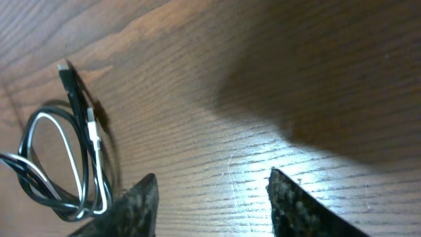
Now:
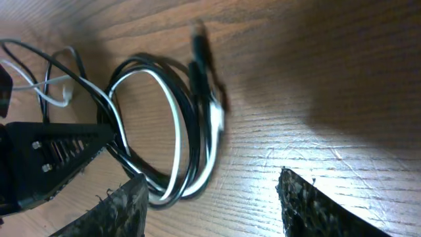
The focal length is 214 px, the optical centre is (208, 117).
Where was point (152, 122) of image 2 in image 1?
[63, 157]
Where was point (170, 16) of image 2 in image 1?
[54, 69]
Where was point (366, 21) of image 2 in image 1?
[164, 61]
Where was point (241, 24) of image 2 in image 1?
[99, 70]
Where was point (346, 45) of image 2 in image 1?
[159, 79]
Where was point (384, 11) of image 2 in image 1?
[171, 54]
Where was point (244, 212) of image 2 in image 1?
hidden
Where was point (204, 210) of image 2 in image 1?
hidden
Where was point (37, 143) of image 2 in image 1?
out of view
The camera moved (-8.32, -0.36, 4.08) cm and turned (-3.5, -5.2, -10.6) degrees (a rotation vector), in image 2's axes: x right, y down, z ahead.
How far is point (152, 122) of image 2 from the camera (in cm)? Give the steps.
In image 1: (63, 157)
Lens distortion: small
Corrected for the turn = (63, 157) rotated by (3.5, 5.2, 10.6) degrees = (87, 118)
Disparity in x = 87 - 152 = -65 px
Pixels from centre = 87 - 208 = -121 px
Depth = (focal length * move right - pixels from centre * move ahead) / disparity = (214 * (-8.32) - (-121) * 4.08) / (-65) = (-1780.48 - (-493.68)) / (-65) = -1286.8 / (-65) = 19.8 cm
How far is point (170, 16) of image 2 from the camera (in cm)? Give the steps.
In image 1: (54, 69)
Lens distortion: small
Corrected for the turn = (54, 69) rotated by (3.5, 5.2, 10.6) degrees = (91, 33)
Disparity in x = 91 - 170 = -79 px
Pixels from centre = 91 - 208 = -117 px
Depth = (focal length * move right - pixels from centre * move ahead) / disparity = (214 * (-8.32) - (-117) * 4.08) / (-79) = (-1780.48 - (-477.36)) / (-79) = -1303.12 / (-79) = 16.5 cm
